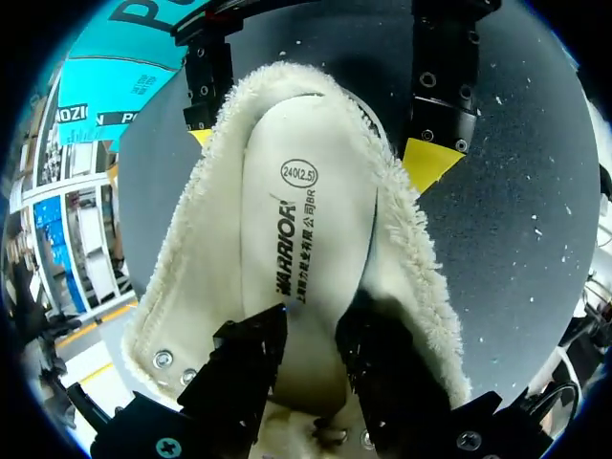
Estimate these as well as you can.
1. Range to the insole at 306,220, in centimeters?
9.2 centimeters.
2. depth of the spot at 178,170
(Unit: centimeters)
15.1 centimeters.
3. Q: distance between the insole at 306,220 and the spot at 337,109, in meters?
0.050 meters.
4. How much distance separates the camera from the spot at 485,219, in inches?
2.9 inches.
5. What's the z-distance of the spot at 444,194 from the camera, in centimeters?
8.0 centimeters.
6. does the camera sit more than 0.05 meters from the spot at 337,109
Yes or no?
Yes.
